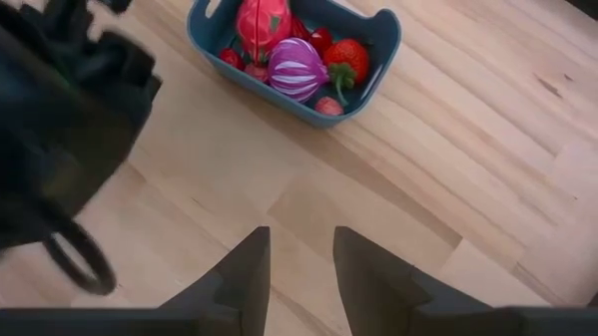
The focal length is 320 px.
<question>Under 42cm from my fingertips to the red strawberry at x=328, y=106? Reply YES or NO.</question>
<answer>YES</answer>
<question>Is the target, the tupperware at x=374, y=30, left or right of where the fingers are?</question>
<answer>Right, I think.</answer>
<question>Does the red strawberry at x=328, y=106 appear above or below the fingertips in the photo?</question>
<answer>The red strawberry at x=328, y=106 appears above the fingertips in the photo.</answer>
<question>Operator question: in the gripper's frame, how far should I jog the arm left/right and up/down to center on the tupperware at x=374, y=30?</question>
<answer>Move 7.2cm to the right and 8.0cm up.</answer>
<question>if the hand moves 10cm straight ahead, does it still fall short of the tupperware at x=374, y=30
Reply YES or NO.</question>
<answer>YES</answer>
